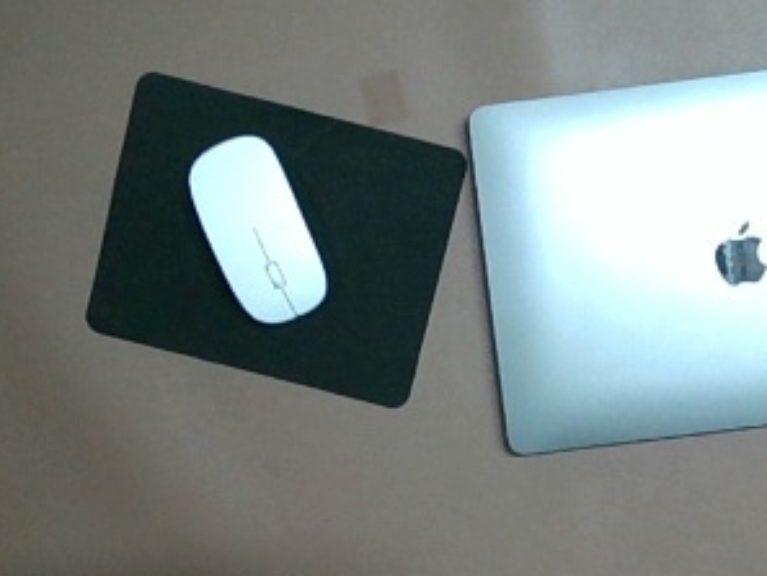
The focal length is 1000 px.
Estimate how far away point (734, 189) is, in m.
0.60
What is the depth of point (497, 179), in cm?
60.1
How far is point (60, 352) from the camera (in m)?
0.62
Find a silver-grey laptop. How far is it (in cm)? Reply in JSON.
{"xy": [755, 246], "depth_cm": 60.3}
